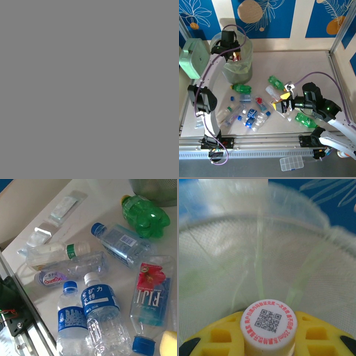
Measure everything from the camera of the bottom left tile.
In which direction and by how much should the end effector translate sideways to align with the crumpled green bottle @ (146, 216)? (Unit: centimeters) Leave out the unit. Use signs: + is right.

14.7

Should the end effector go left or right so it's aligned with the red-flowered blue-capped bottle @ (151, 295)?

right

